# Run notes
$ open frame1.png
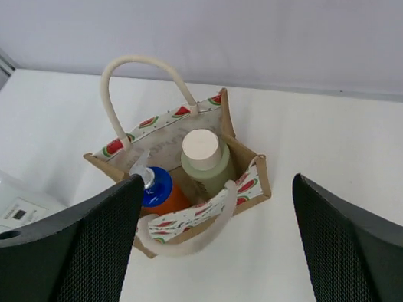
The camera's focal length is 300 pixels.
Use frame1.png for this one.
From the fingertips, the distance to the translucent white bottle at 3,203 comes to 42 cm.
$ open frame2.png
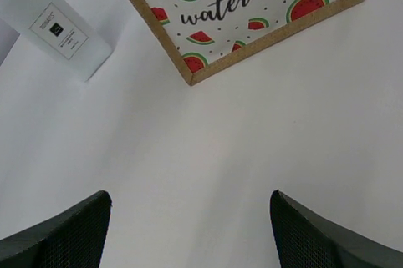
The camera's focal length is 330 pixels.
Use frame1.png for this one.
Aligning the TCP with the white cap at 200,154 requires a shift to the left.
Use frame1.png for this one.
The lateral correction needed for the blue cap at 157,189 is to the left.
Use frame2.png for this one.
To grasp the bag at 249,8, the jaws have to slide right.
